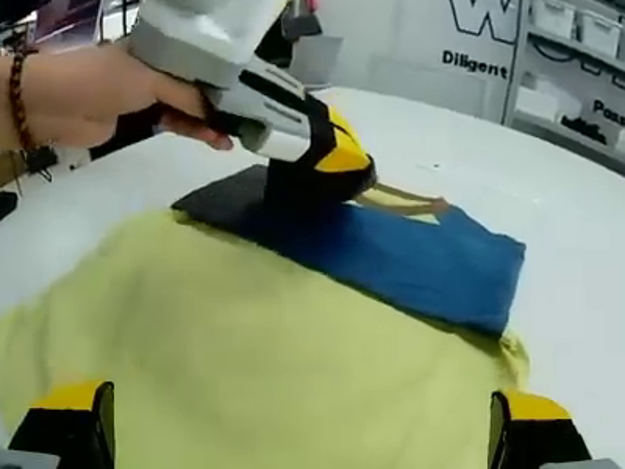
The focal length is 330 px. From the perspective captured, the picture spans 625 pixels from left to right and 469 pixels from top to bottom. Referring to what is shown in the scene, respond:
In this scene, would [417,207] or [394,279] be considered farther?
[417,207]

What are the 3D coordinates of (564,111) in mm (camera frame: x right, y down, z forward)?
(1671, -809, 1588)

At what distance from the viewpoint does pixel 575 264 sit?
11.21 inches

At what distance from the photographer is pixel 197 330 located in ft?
0.656

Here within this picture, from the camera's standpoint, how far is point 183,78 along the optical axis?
0.150 m

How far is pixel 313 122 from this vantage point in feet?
0.673

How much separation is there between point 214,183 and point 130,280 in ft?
0.518

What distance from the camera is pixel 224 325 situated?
0.673ft

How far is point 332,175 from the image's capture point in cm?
23.5

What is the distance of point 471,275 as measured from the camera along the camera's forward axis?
0.828 ft

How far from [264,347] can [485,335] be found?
0.505 feet

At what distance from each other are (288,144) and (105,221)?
9.52 inches

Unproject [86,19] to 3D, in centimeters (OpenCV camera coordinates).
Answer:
(-41.7, -41.2, 41.1)

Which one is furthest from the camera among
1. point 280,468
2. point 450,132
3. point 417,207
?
point 450,132

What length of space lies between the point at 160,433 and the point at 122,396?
0.114 feet

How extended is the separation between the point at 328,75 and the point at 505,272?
2.103 meters

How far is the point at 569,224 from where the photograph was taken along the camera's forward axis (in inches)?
14.29

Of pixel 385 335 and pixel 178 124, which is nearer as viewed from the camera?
pixel 178 124

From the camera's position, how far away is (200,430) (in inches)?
5.62

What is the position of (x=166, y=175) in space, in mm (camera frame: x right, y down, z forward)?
(-193, -79, 403)

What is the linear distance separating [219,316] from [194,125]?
12.5cm

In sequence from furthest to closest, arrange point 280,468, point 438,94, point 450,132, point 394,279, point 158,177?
point 438,94 → point 450,132 → point 158,177 → point 394,279 → point 280,468
